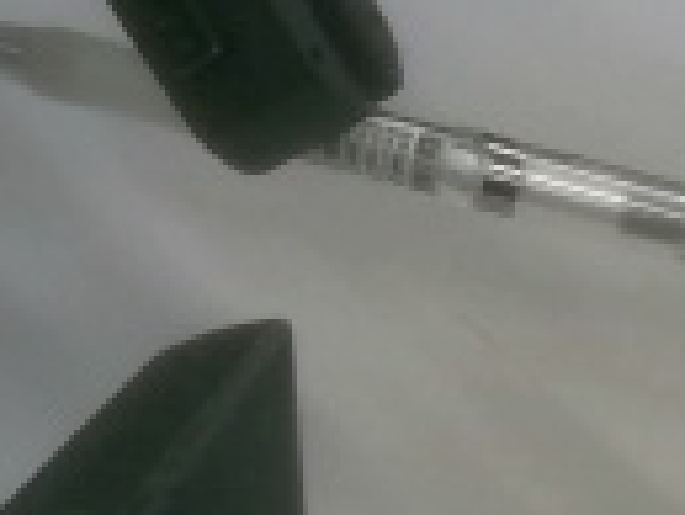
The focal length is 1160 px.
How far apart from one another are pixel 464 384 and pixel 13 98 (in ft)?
0.471

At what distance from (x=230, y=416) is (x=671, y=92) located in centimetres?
23.3

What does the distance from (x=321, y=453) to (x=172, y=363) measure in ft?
0.396

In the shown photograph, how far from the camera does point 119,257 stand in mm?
255

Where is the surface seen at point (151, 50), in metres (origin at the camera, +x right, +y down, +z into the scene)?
(-0.026, -0.029, 0.172)

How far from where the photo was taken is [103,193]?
27.2cm

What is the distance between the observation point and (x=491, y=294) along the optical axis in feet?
0.785

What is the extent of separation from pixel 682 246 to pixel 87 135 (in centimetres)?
16.0

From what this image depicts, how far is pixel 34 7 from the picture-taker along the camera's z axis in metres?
0.333

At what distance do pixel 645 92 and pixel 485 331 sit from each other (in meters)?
0.097

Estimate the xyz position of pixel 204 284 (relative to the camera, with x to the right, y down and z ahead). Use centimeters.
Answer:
(-2.7, 0.6, 24.8)

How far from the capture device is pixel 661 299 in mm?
235

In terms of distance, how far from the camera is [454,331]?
0.232 metres

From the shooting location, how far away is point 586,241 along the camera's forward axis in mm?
250

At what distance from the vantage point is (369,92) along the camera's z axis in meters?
0.180

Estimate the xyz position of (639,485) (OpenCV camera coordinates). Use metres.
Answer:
(0.053, 0.041, 0.199)

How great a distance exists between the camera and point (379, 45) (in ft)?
0.592
